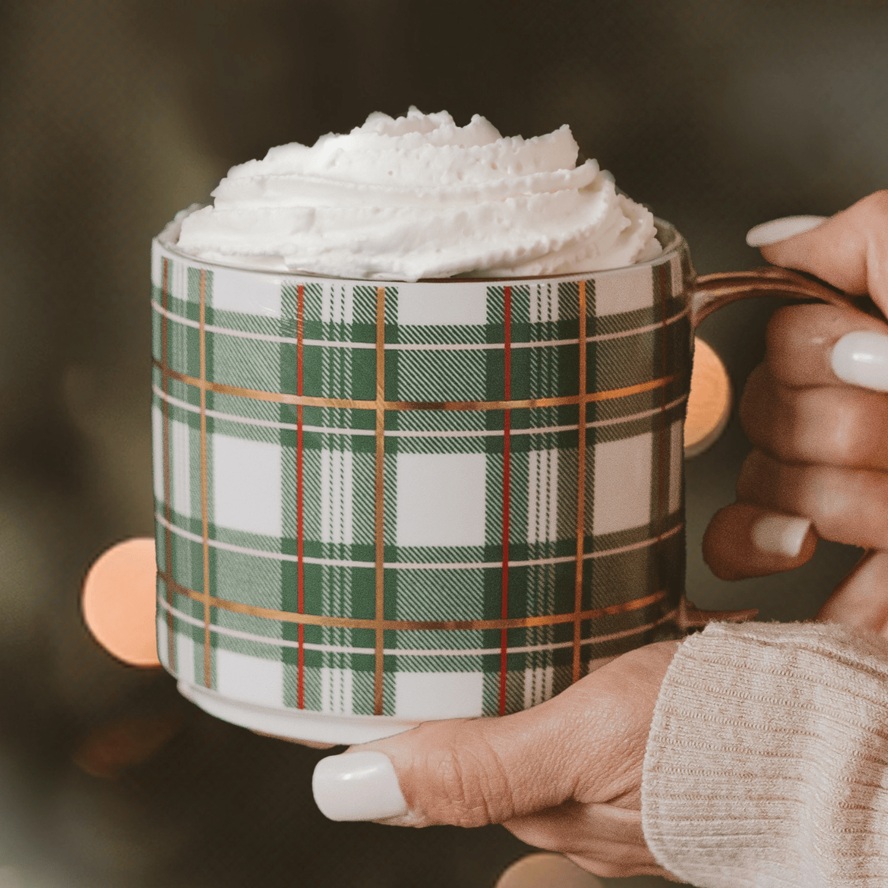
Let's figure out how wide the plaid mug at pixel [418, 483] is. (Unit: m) Looks like 0.075 m.
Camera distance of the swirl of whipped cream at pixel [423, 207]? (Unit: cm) Maybe 29.4 cm.
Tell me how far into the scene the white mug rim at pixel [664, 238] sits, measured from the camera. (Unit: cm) 32.2 cm or so.
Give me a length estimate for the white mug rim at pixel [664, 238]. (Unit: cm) I'd guess 9.0 cm.
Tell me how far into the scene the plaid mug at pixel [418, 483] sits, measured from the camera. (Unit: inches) The depth is 11.4 in.
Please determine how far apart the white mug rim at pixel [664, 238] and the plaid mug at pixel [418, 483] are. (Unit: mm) Best guess: 70 mm.
